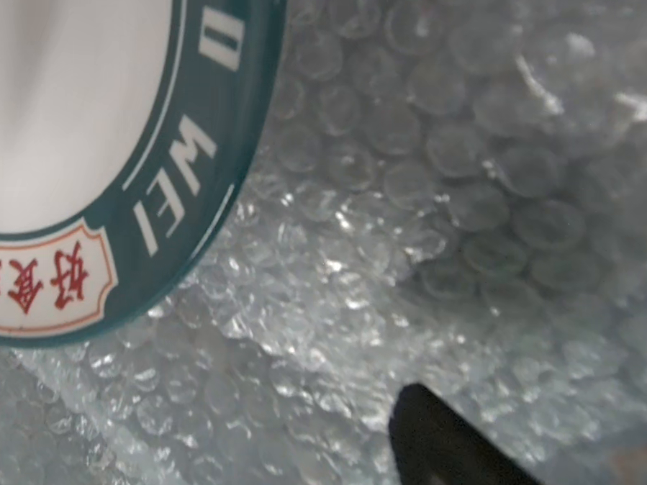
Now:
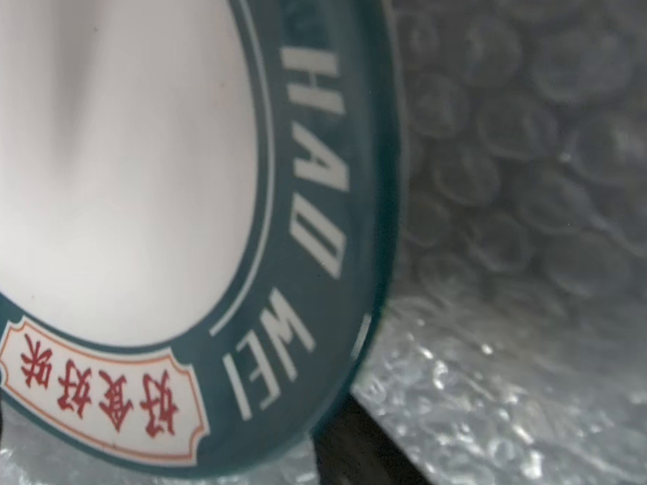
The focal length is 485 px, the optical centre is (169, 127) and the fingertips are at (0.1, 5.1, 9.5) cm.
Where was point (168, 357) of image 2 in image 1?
[81, 227]
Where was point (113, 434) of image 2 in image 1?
[21, 317]
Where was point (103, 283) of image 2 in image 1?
[19, 173]
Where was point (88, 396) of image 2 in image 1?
out of view
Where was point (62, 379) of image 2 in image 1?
out of view
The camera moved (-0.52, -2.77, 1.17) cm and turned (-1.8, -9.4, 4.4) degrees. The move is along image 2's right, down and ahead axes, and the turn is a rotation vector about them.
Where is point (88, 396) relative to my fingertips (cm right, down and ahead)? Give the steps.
In image 1: out of view, so can't triangulate
Depth by eye ≈ 14.7 cm
Right of the camera ≈ -2.4 cm
Down from the camera ≈ 7.6 cm
From the fingertips = (right, down, depth) - fingertips = (-2.4, 7.6, 14.7) - (0.1, 5.1, 9.5) = (-2.5, 2.5, 5.2) cm
Between the fingers? no
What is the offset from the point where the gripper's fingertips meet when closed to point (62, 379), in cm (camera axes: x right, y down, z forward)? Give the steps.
In image 1: out of view, so can't triangulate
Depth by eye ≈ 15.4 cm
Right of the camera ≈ -3.4 cm
Down from the camera ≈ 7.5 cm
From the fingertips = (right, down, depth) - fingertips = (-3.4, 7.5, 15.4) - (0.1, 5.1, 9.5) = (-3.5, 2.4, 5.9) cm
Between the fingers? no
